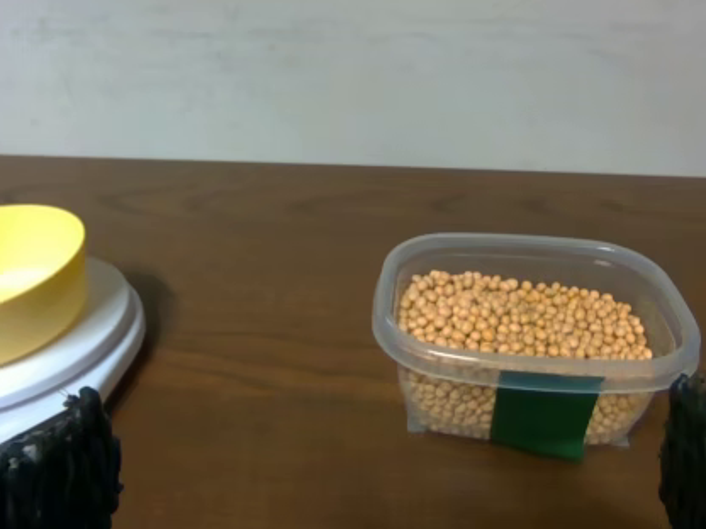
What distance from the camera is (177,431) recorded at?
32.0 centimetres

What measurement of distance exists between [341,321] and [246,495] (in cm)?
14.2

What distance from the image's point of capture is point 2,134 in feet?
2.163

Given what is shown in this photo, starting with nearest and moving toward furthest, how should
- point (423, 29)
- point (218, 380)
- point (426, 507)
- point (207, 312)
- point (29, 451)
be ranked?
point (29, 451), point (426, 507), point (218, 380), point (207, 312), point (423, 29)

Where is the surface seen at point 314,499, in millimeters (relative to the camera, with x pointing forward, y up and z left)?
(278, -117, 19)

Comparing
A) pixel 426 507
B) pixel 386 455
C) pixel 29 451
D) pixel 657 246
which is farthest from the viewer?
pixel 657 246

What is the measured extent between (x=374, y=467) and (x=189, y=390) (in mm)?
129

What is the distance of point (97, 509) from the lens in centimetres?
9.0

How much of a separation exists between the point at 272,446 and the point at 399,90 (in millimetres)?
389

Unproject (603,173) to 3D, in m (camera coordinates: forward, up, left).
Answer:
(0.574, 0.097, -0.269)

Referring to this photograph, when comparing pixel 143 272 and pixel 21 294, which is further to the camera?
pixel 143 272

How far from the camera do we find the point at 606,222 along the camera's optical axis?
19.16 inches

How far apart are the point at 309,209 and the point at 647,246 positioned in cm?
30.6

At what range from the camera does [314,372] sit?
1.156 feet

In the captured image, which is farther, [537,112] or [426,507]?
[537,112]

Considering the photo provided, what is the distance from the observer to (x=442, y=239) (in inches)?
13.45

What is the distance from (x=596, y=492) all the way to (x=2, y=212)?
384 mm

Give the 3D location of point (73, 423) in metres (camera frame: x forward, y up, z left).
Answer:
(0.087, -0.025, 0.043)

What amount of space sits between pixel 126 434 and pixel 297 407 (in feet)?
0.320

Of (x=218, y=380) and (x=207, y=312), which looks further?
(x=207, y=312)

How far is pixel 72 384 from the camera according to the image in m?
0.312

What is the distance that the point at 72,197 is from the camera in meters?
0.594

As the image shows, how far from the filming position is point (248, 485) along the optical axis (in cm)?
28.7
